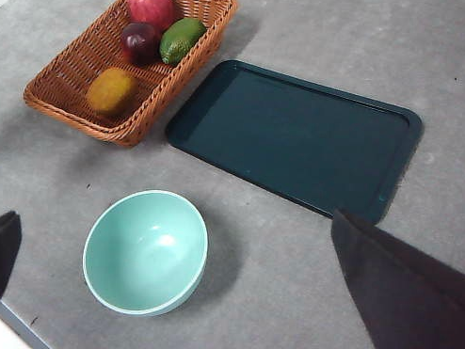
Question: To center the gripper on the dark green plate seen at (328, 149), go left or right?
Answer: Right.

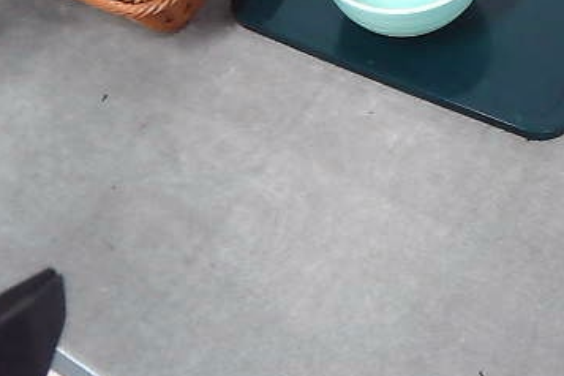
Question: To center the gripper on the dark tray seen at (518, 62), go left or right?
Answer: Right.

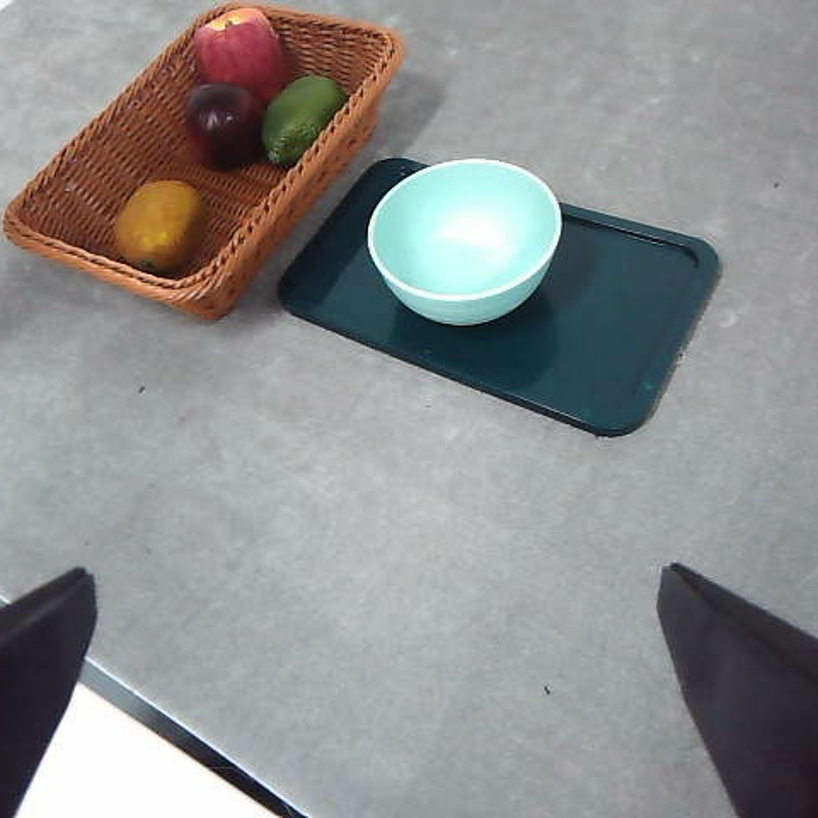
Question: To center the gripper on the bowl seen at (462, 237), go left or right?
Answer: Right.

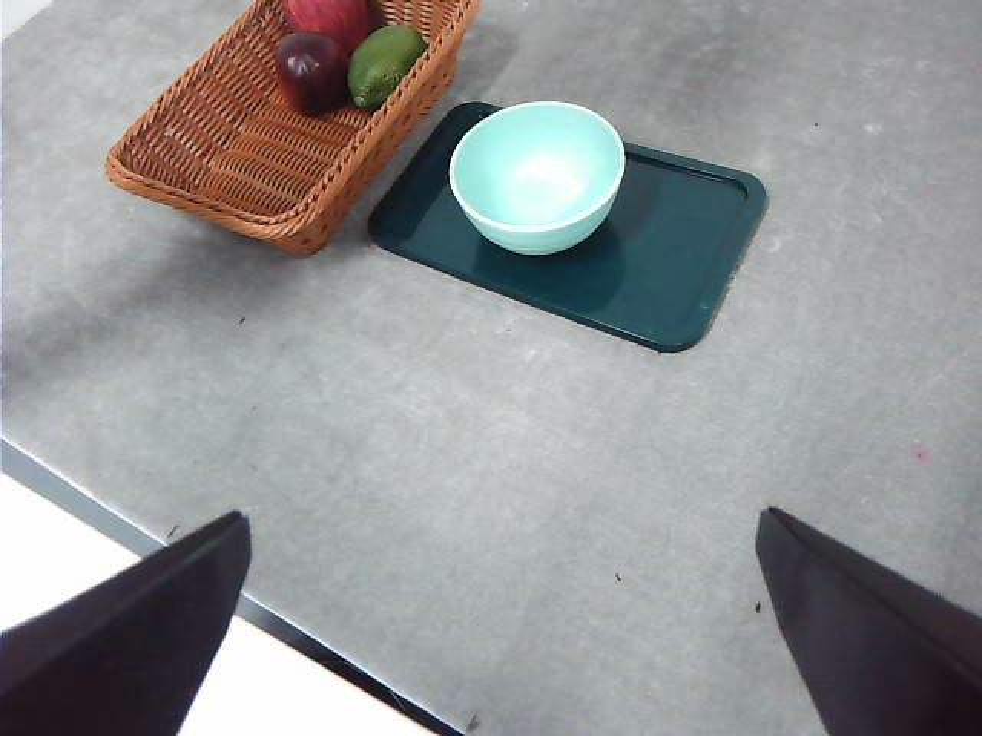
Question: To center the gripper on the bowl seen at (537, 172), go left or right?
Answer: Right.

